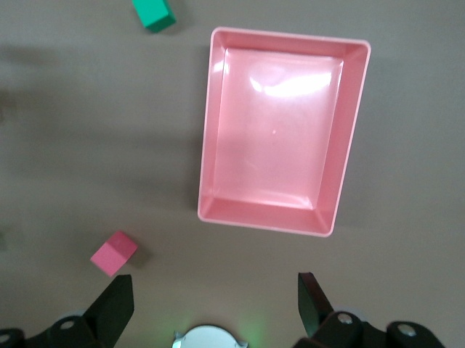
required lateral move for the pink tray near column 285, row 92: right
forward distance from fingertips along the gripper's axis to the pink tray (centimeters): 39.1
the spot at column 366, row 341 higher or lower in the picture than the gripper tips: lower
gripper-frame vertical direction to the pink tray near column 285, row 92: up
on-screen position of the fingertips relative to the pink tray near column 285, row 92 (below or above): below
